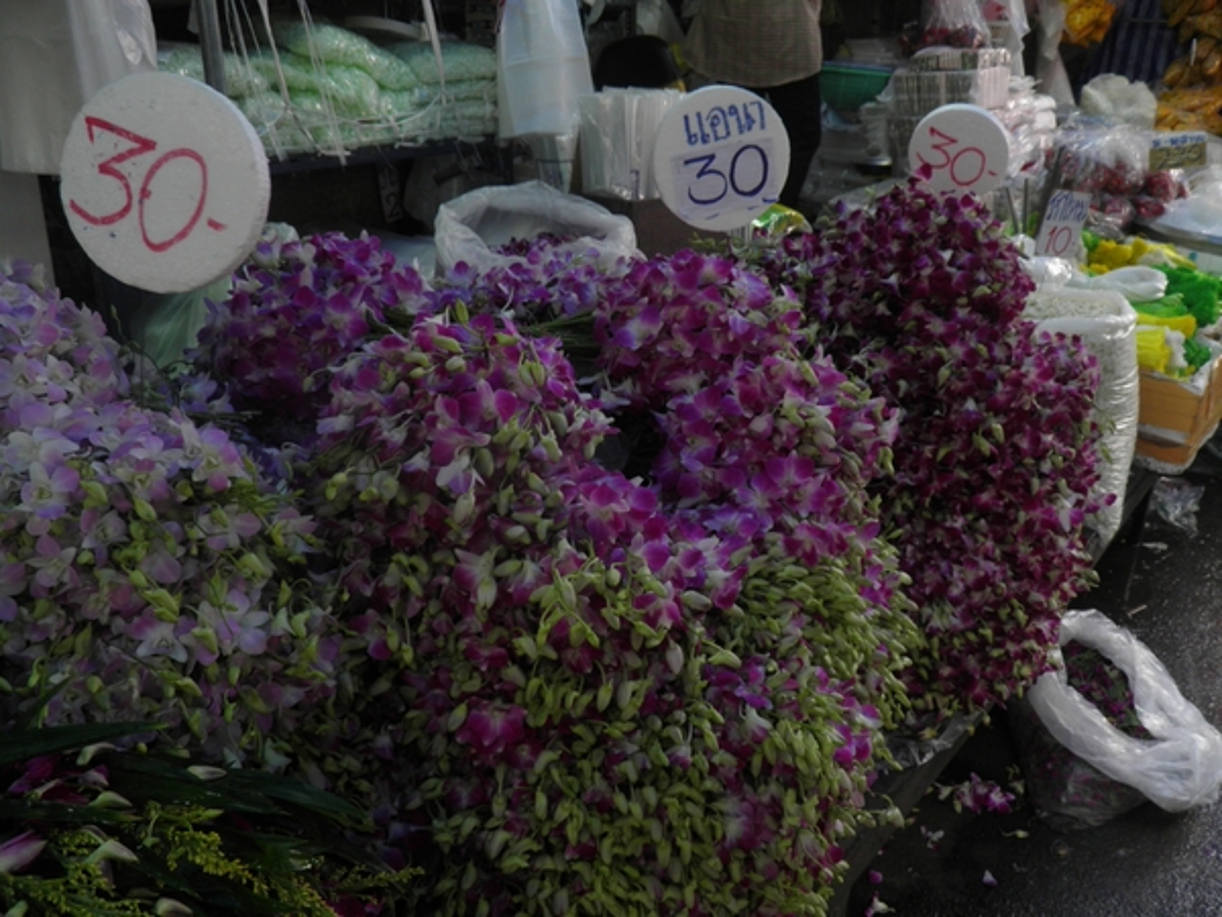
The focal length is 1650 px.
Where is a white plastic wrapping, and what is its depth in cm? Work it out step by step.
Pixel: (1115, 380)
Edges: (1084, 290), (1115, 534)
Size in the image = sqrt((1115 - 1084)**2 + (534 - 290)**2) = 246 px
Physical size ~ 43.3 cm
Depth = focal length * physical size / size in the image = 1650 * 43.3 / 246 = 290.4 cm
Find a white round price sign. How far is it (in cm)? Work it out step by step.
Pixel: (163, 182)
Edges: (115, 82), (210, 282)
Size in the image = sqrt((210 - 115)**2 + (282 - 82)**2) = 221 px
Physical size ~ 20.8 cm
Depth = focal length * physical size / size in the image = 1650 * 20.8 / 221 = 155.3 cm
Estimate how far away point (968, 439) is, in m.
2.02
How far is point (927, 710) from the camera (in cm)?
222.2
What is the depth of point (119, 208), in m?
1.57
